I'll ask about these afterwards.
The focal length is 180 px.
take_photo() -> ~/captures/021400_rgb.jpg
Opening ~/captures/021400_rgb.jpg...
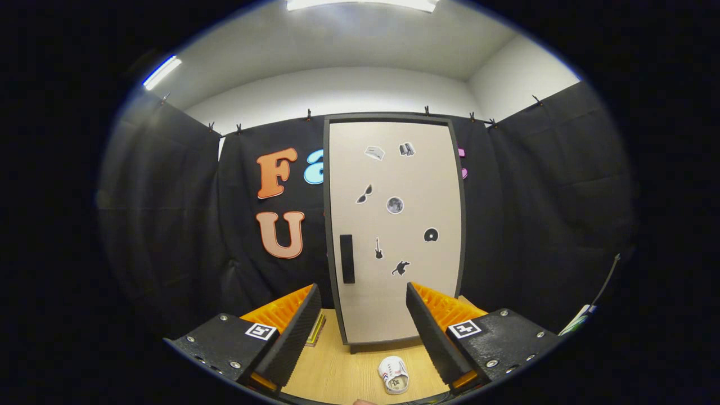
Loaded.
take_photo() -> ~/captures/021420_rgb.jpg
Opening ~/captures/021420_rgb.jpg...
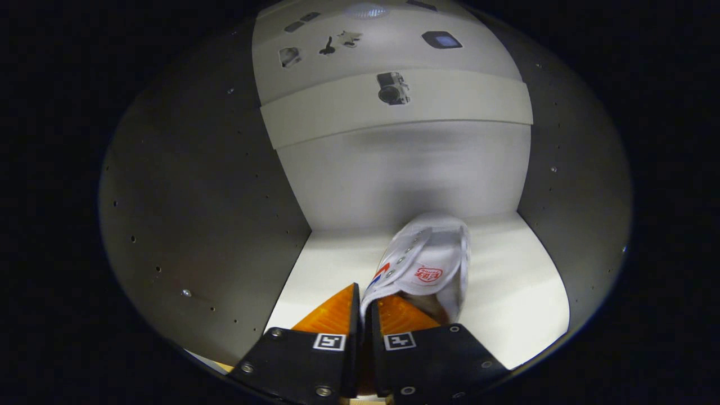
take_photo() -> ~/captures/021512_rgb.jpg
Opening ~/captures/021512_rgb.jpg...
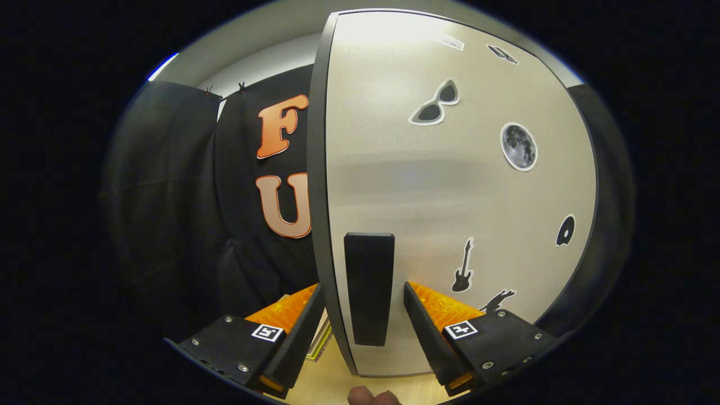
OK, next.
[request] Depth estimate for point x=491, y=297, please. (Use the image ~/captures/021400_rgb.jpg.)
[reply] 88.7 cm
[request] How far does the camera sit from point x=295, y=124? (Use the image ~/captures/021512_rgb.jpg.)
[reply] 60.4 cm
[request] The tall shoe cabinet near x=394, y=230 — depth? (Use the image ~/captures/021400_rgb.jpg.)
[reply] 44.9 cm
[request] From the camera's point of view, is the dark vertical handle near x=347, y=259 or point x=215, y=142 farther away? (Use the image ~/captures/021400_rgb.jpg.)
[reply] Point x=215, y=142
